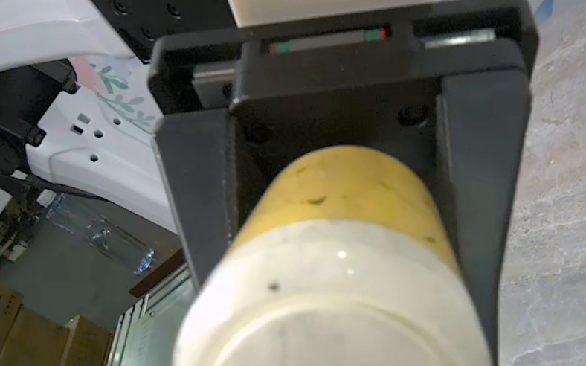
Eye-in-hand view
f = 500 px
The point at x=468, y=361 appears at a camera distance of 5.8 centimetres.
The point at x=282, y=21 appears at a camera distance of 13.3 centimetres.
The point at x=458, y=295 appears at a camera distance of 6.0 centimetres.
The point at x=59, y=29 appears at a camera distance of 30.0 centimetres.
